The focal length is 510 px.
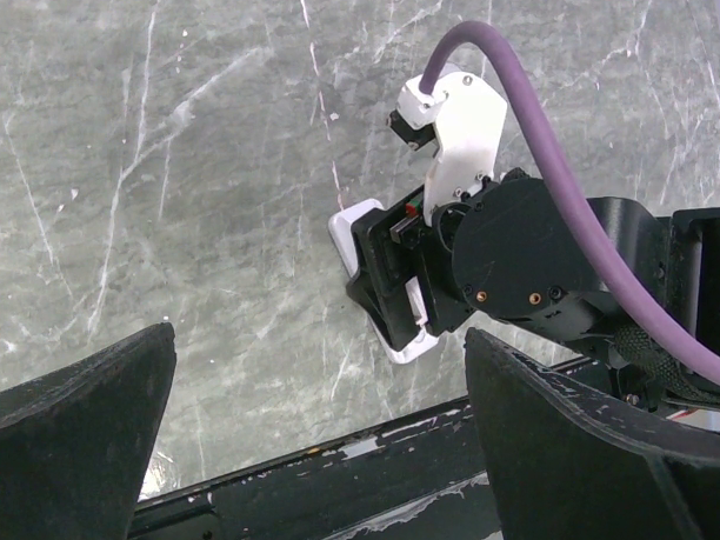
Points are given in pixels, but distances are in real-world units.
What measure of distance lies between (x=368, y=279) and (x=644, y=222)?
0.671 ft

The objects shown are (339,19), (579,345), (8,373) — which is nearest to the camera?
(579,345)

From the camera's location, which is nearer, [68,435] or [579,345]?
[68,435]

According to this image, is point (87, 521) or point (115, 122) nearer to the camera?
point (87, 521)

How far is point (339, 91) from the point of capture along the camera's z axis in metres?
0.423

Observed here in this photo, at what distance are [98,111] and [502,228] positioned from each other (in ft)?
0.941

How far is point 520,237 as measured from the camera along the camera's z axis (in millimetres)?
195

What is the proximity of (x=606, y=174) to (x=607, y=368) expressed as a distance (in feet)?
0.683

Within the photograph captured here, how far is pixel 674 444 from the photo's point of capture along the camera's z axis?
2.71 inches

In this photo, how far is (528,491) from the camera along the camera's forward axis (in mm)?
100

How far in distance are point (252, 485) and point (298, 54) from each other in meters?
0.334

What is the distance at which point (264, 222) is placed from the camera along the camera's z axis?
0.384 m

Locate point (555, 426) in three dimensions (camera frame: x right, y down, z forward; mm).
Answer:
(34, 27, 88)

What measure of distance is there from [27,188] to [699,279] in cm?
37.3

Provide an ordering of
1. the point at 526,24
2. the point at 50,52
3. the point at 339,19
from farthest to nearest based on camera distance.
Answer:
the point at 526,24 → the point at 339,19 → the point at 50,52

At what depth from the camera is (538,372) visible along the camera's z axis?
0.349ft

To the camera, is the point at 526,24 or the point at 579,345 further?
the point at 526,24

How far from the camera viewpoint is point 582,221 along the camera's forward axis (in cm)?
15.3

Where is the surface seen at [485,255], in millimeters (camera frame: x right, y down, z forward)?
(49, -5, 203)

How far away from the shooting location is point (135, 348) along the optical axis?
12.0 centimetres

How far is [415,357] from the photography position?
1.420ft

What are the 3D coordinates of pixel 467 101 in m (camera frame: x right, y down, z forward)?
(0.056, -0.088, 0.269)

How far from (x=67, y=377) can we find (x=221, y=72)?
33.2 cm
